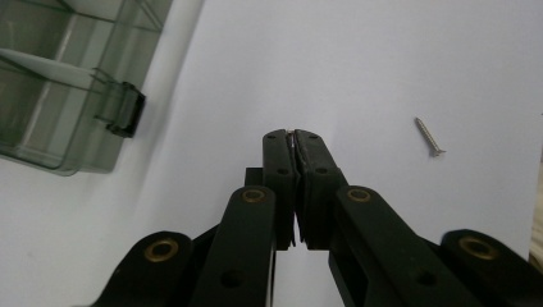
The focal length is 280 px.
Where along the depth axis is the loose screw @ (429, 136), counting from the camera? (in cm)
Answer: Roughly 15.9 centimetres.
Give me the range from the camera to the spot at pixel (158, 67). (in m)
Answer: That's 0.175 metres.
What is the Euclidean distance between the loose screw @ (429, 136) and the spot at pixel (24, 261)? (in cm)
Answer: Looks like 24.5 centimetres.
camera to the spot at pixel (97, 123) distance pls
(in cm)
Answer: Depth: 13.7 centimetres.
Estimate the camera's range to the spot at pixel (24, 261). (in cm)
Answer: About 16.1 centimetres.
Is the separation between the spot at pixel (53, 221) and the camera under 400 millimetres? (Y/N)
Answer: Y.
